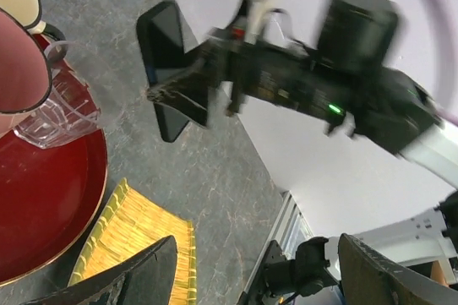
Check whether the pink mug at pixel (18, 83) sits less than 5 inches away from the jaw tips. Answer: no
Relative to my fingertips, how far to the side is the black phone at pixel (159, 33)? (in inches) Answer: left: 3.8
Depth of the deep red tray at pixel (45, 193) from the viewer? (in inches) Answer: 13.3
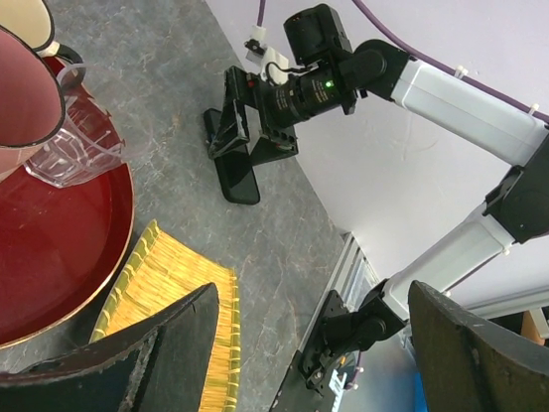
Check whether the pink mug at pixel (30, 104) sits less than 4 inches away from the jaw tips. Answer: no
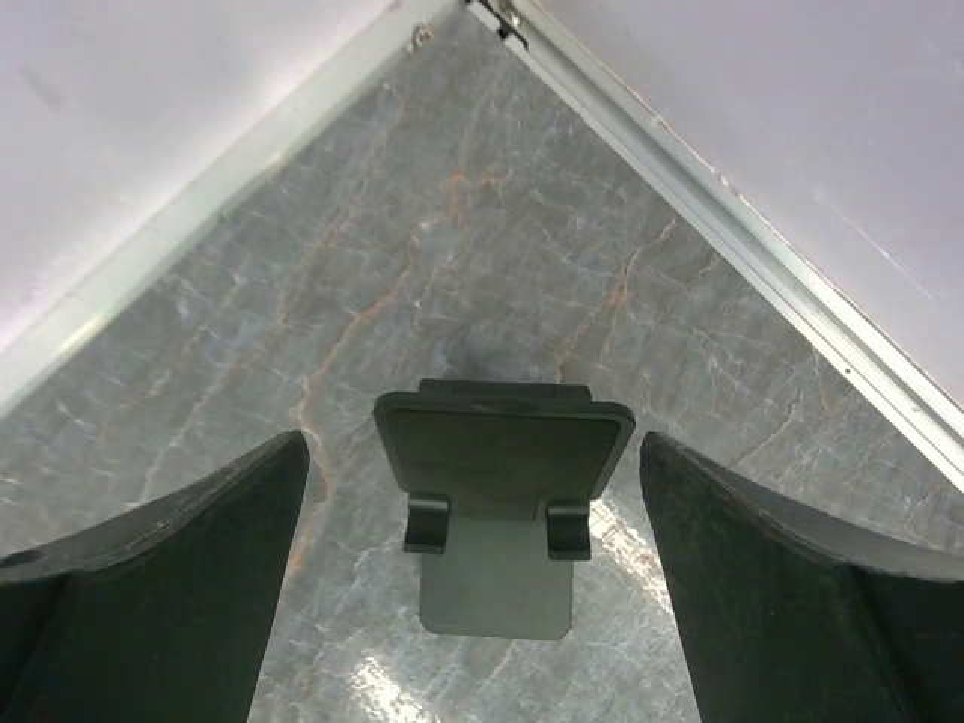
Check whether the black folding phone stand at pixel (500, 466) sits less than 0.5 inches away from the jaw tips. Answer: no
